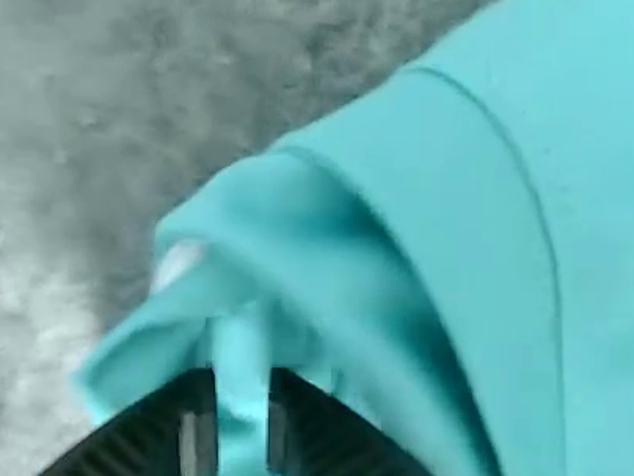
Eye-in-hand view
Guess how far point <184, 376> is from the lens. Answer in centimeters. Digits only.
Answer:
12
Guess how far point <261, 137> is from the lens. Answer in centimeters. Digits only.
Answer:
12
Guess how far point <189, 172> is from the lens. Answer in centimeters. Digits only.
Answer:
12
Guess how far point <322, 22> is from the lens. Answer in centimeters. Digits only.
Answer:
11
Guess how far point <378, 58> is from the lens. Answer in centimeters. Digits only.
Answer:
12
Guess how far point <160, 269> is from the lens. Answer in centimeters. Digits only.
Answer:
12
